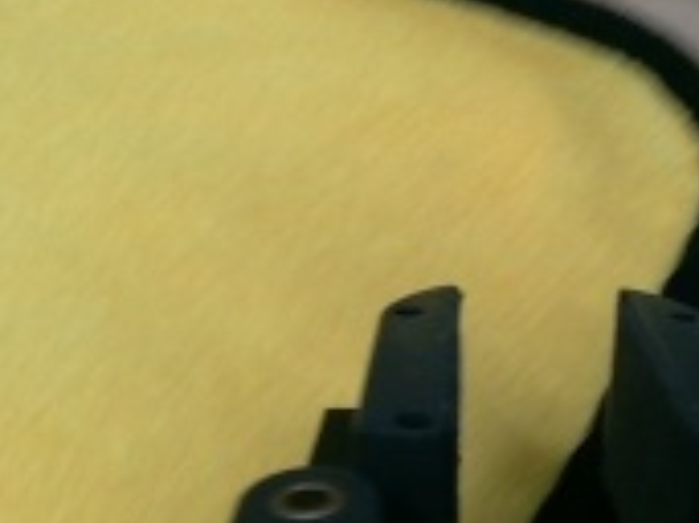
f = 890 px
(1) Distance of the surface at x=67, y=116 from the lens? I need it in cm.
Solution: 15.6 centimeters
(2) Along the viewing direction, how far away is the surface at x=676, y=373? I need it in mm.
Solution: 77 millimeters
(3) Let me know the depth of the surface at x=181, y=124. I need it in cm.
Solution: 15.2 centimeters
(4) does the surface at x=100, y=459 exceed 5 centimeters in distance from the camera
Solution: yes
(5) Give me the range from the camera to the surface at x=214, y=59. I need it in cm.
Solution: 16.2 centimeters
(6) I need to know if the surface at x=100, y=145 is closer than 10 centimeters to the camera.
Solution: no
